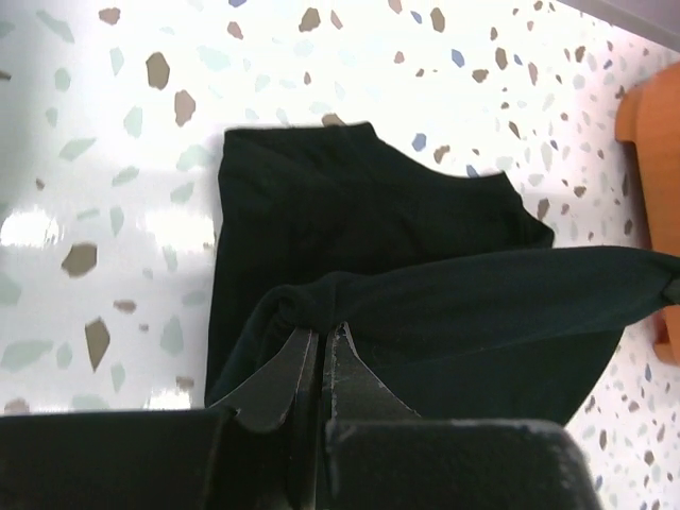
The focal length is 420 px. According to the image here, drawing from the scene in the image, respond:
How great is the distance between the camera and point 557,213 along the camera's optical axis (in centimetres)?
39.0

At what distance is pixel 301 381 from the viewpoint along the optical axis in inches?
3.48

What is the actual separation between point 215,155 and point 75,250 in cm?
9.1

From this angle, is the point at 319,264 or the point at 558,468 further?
the point at 319,264

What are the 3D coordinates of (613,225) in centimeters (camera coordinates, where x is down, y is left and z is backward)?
(-3.4, -28.0, -43.1)

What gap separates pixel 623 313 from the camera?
266mm

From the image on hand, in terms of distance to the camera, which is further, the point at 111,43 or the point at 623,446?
the point at 623,446

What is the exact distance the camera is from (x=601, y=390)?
42.8cm

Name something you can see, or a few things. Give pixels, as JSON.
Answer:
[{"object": "cloth", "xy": [446, 308]}]

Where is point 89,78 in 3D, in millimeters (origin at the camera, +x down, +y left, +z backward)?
(-95, 136, -216)

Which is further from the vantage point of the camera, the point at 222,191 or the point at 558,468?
the point at 222,191

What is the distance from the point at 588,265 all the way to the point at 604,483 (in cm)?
32.2

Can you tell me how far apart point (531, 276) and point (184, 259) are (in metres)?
0.204

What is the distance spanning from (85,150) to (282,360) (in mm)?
186

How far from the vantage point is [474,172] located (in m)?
0.341

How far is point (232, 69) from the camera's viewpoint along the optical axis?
24.9 centimetres

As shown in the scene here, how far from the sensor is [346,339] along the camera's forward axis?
0.119 m

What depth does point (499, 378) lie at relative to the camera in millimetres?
321
